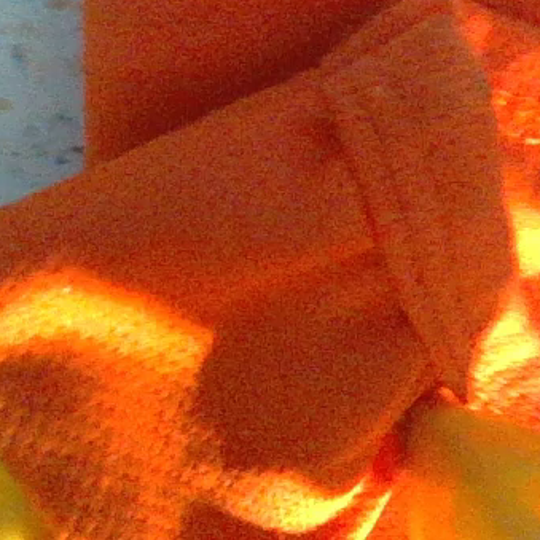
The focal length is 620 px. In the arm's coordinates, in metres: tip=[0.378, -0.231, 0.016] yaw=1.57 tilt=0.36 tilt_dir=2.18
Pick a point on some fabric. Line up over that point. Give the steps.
Fabric: at (190, 340)
Spot straight below the gripper: (260, 432)
Offset right in the image ≈ -0.012 m
Offset up in the image ≈ 0.023 m
Image right, in the arm's axes = (cos(yaw), sin(yaw)) = (cos(1.57), sin(1.57)) = (0.001, 1.000)
Image up, in the arm's axes = (-sin(yaw), cos(yaw)) = (-1.000, 0.001)
Move = offset right × image right + offset up × image up = -0.012 × (0.001, 1.000) + 0.023 × (-1.000, 0.001) = (-0.023, -0.012) m
Target = tip + move = (0.378, -0.231) + (-0.023, -0.012) = (0.355, -0.243) m
Length of the move = √((-0.023)² + (-0.012)²) = 0.026 m
Lined up before the move (within 0.02 m)? 0.026 ≥ 0.02, so no
